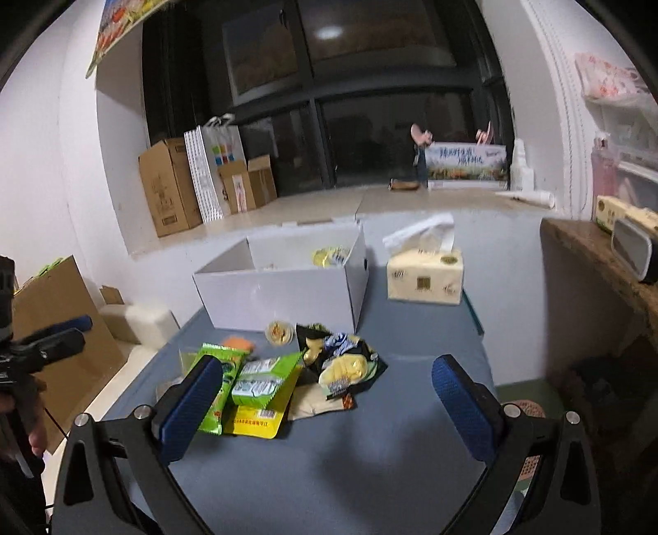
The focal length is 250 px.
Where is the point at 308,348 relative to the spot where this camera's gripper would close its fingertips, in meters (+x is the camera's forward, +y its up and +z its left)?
(0.171, -0.041, 0.020)

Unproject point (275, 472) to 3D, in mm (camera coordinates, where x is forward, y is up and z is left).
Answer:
(207, -195, 51)

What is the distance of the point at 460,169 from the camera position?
677mm

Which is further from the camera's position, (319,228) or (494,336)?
(494,336)

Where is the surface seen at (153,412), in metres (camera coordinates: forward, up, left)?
(0.063, -0.043, 0.057)

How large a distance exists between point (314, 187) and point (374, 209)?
60.3 centimetres

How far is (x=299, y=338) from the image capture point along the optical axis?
32.1 cm

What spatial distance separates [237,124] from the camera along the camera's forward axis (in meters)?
0.988

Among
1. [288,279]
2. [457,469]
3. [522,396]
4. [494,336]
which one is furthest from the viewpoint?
[522,396]

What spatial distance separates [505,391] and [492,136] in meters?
0.912

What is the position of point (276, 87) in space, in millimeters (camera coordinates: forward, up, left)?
(893, 910, 221)

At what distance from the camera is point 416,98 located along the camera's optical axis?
2.576ft

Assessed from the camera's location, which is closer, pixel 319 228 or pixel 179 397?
pixel 179 397

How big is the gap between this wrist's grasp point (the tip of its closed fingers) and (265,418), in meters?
0.172

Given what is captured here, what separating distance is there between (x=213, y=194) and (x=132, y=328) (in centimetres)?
69.2

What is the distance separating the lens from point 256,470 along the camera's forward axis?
0.688 feet

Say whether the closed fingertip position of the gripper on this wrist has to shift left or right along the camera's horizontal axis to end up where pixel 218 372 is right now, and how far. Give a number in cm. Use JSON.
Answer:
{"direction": "left", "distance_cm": 4.7}

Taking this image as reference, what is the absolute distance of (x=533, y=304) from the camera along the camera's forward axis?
0.522 meters

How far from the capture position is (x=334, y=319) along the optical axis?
0.380 m

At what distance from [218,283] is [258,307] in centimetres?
8.3

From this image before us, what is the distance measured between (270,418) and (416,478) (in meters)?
0.166

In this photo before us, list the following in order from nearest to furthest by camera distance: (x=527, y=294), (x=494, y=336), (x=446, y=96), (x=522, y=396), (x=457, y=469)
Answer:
(x=457, y=469) → (x=527, y=294) → (x=494, y=336) → (x=522, y=396) → (x=446, y=96)

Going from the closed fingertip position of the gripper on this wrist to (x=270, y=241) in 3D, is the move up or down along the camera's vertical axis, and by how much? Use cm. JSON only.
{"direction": "up", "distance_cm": 13.8}

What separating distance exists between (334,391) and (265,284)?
194 mm

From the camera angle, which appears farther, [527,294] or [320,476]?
[527,294]

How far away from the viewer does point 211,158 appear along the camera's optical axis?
33.07 inches

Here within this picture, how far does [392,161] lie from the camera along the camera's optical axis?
3.119 ft
